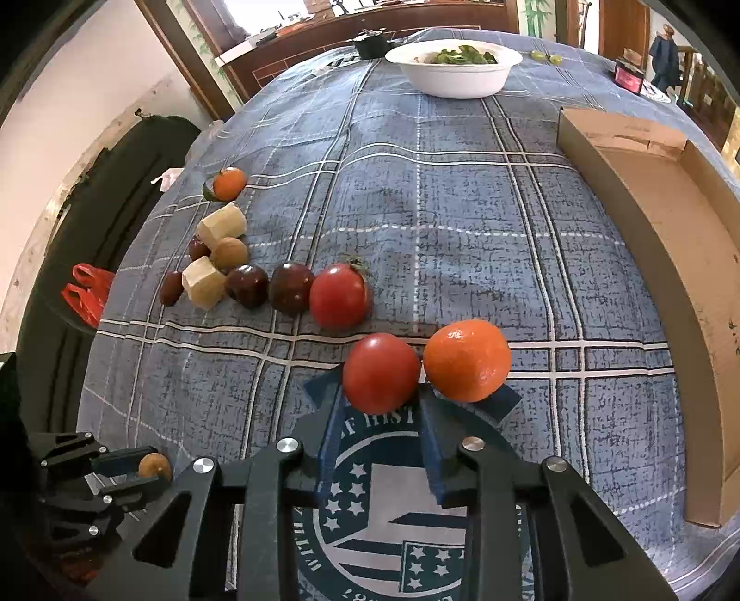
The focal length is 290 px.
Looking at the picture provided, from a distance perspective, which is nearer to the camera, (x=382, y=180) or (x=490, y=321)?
(x=490, y=321)

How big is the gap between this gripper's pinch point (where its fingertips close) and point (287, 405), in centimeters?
4.9

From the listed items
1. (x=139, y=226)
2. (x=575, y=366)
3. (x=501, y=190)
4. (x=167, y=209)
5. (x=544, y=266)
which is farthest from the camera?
(x=139, y=226)

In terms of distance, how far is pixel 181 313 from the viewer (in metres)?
0.190

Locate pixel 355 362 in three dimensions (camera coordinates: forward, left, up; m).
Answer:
(0.111, 0.008, -0.017)

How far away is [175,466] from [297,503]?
5.64 inches

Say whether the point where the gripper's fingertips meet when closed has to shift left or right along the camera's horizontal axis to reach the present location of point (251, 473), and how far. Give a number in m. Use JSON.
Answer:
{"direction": "left", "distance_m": 0.035}

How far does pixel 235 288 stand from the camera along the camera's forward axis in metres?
0.162

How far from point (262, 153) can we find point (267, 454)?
1.013 feet

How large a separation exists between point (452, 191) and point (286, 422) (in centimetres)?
17.3

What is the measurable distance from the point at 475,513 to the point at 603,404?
0.099 metres

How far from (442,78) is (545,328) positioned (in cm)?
25.2

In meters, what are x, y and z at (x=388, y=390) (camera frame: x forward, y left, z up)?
(0.107, -0.004, -0.028)

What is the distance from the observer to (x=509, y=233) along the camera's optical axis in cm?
15.0

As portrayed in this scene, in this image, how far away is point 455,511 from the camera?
10.1cm

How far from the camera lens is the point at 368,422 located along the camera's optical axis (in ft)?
0.410

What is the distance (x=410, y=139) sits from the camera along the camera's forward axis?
207mm

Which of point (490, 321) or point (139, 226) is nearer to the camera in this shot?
point (490, 321)

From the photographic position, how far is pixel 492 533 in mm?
44

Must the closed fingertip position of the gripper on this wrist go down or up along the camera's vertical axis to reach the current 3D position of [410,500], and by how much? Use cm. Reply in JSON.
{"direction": "down", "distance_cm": 4.5}

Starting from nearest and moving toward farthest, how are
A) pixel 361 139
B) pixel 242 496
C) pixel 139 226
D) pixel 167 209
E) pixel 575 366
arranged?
pixel 242 496, pixel 575 366, pixel 361 139, pixel 167 209, pixel 139 226

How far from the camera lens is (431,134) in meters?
0.208

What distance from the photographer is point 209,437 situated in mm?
139

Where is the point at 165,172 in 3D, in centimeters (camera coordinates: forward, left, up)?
(75.6, 80.6, 55.4)

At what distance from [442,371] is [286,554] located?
8.2cm

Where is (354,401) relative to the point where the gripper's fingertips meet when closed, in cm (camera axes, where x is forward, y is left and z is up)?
(-1.8, 1.0, 0.2)

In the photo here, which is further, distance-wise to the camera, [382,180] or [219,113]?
[219,113]
